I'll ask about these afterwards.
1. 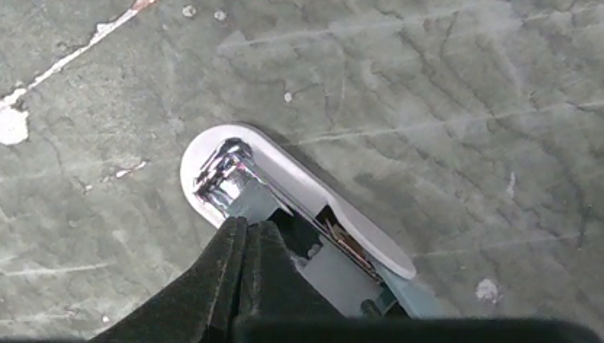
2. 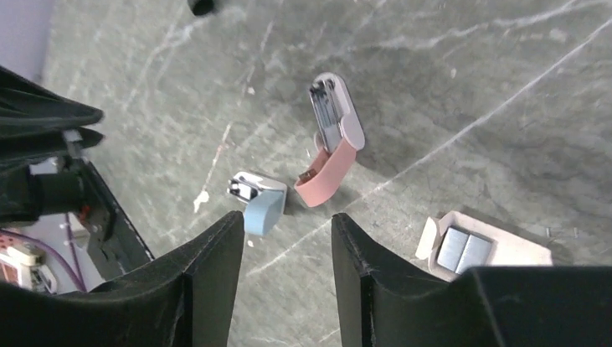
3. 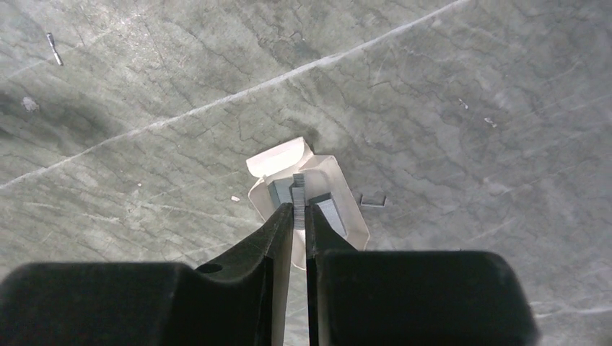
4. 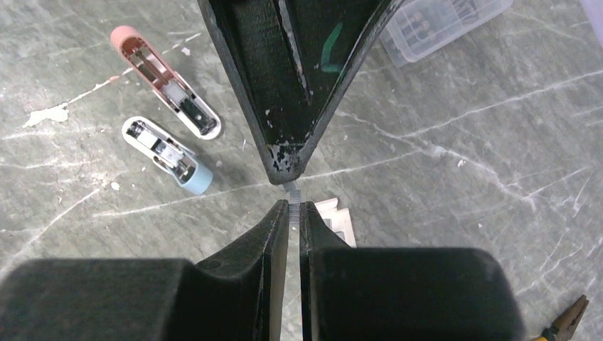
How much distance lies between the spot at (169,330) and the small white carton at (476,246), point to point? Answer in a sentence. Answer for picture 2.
The distance of the spot at (169,330) from the small white carton at (476,246) is about 197 millimetres.
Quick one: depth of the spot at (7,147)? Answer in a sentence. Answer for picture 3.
Relative to the camera, the spot at (7,147) sits at a depth of 146 millimetres.
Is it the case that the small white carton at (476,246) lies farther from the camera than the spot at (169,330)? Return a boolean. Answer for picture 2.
True
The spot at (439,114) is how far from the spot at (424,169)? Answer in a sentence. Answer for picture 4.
Between the spot at (424,169) and the spot at (439,114), the distance is 65 millimetres.
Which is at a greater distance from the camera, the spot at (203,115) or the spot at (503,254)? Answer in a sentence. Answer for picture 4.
Between the spot at (503,254) and the spot at (203,115), the one that lies farther from the camera is the spot at (503,254).
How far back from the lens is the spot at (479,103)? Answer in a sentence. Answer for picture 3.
The estimated depth of the spot at (479,103) from the camera is 139 millimetres.
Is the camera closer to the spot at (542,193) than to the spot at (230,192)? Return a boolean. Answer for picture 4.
False
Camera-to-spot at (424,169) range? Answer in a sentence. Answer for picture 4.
From where the picture was taken, the spot at (424,169) is about 344 millimetres away.
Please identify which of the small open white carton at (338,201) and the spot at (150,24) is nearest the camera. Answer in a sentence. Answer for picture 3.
The small open white carton at (338,201) and the spot at (150,24) differ in depth, and the closer of them is the spot at (150,24).
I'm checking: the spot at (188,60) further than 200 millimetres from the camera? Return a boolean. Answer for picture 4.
True
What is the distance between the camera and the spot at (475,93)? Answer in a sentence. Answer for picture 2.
The spot at (475,93) has a depth from the camera of 219 millimetres.
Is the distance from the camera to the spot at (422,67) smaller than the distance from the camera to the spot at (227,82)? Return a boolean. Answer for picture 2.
True
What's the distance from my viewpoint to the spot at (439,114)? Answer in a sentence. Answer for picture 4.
Along the camera's viewing axis, the spot at (439,114) is 347 millimetres out.
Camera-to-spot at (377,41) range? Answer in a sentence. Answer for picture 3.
From the look of it, the spot at (377,41) is 125 millimetres from the camera.
